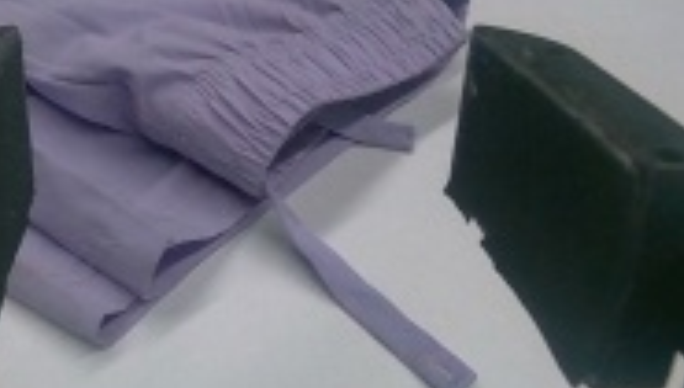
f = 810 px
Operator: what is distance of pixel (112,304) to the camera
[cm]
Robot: 21.6 cm
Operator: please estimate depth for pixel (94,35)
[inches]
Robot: 10.1 in
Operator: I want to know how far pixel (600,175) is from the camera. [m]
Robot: 0.087 m
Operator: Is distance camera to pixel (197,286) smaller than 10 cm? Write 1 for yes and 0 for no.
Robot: 0
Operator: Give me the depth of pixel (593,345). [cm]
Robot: 9.1 cm
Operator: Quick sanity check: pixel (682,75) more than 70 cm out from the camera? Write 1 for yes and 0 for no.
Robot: 0
